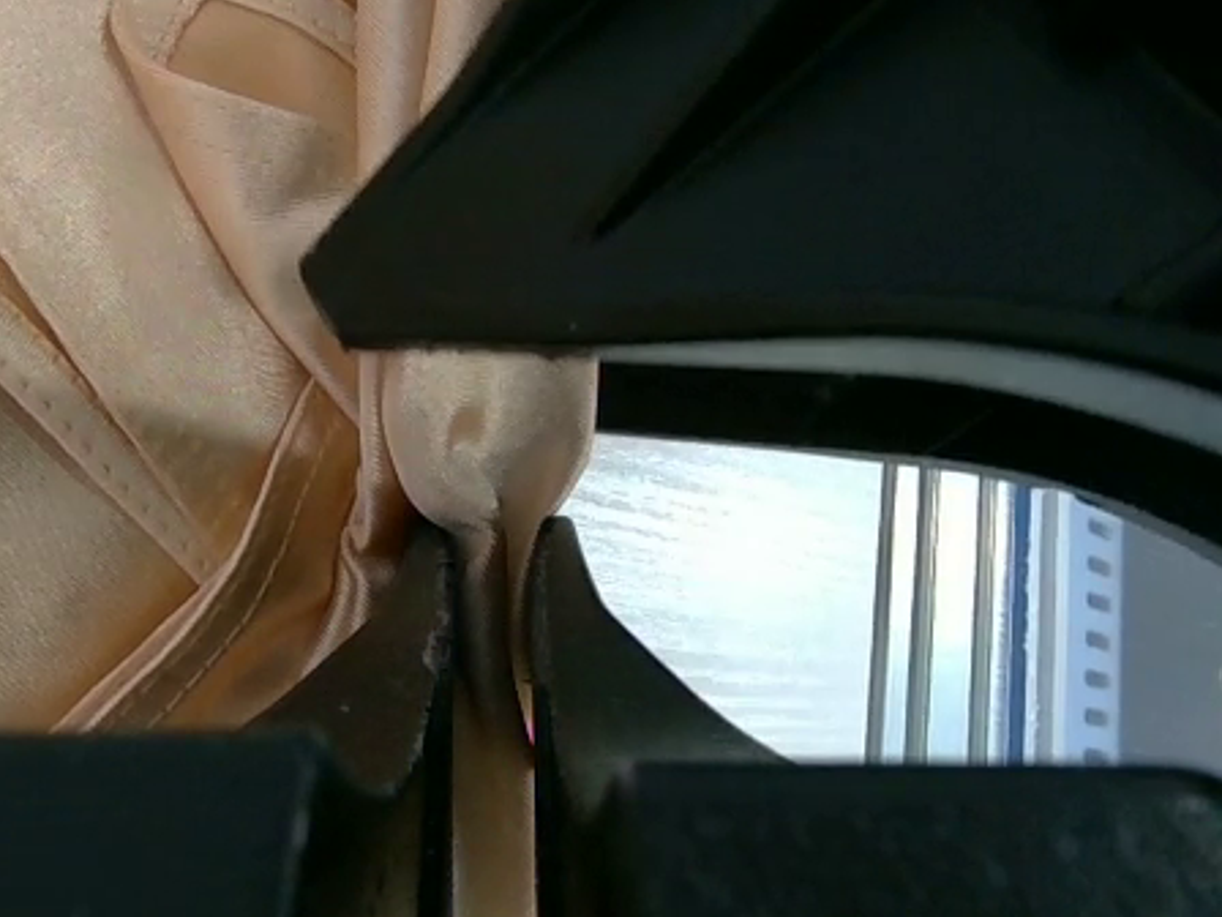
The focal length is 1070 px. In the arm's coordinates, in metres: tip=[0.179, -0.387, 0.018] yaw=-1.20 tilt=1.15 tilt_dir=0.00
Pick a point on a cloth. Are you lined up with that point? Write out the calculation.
Cloth: at (15, 53)
Going straight down, the gripper lands at: (494, 545)
Offset right in the picture ~ -0.065 m
Offset up in the picture ~ 0.056 m
Picture right, in the arm's axes = (cos(yaw), sin(yaw)) = (cos(-1.20), sin(-1.20)) = (0.362, -0.932)
Picture up, in the arm's axes = (-sin(yaw), cos(yaw)) = (0.932, 0.362)
Move = offset right * picture right + offset up * picture up = -0.065 * (0.362, -0.932) + 0.056 * (0.932, 0.362) = (0.029, 0.081) m
New position = tip + move = (0.179, -0.387) + (0.029, 0.081) = (0.208, -0.306) m
Length of the move = sqrt(0.029**2 + 0.081**2) = 0.086 m
Lined up (within 0.02 m)? 0.086 >= 0.02, so no
